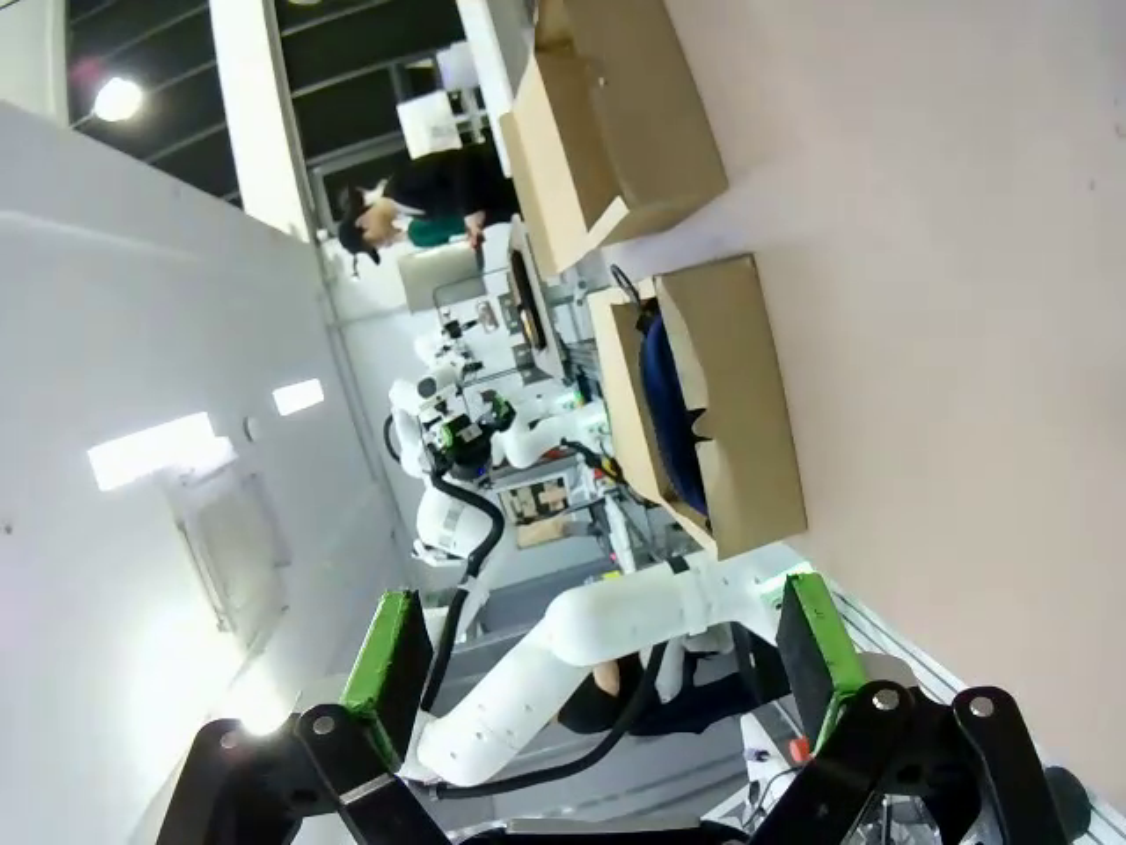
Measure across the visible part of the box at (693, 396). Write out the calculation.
Physical size ≈ 23.2 cm
Opposite edges: (667, 275), (729, 556)
Size in the image = √((729 - 667)² + (556 - 275)²) = 288 px
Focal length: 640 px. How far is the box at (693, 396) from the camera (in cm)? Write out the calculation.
Distance = focal length × physical size / size in the image = 640 × 23.2 / 288 = 51.6 cm
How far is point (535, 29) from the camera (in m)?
0.530
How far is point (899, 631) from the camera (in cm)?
39.4
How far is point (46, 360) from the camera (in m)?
1.792
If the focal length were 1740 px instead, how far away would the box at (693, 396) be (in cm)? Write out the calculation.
Distance = focal length × physical size / size in the image = 1740 × 23.2 / 288 = 140.2 cm
